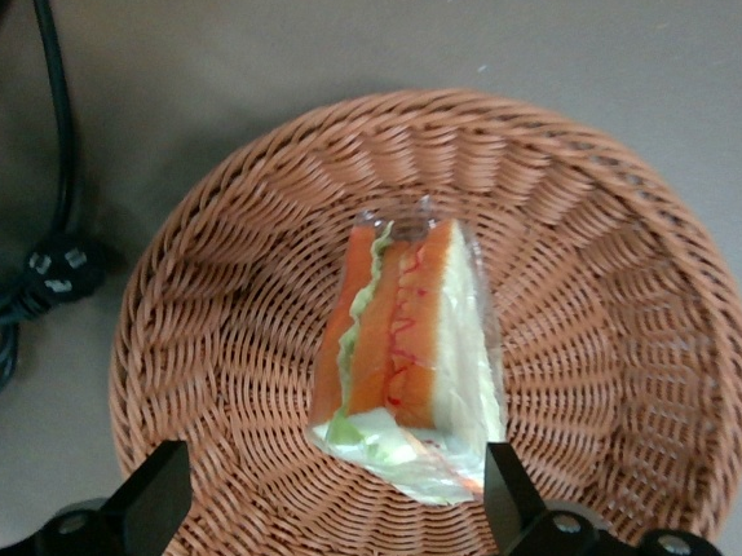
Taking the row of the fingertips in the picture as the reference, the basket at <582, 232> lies above it.
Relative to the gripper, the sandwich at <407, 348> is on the right.
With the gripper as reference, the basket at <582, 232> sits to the right.
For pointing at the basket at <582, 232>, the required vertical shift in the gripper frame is up.
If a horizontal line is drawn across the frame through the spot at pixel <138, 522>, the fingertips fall above it.
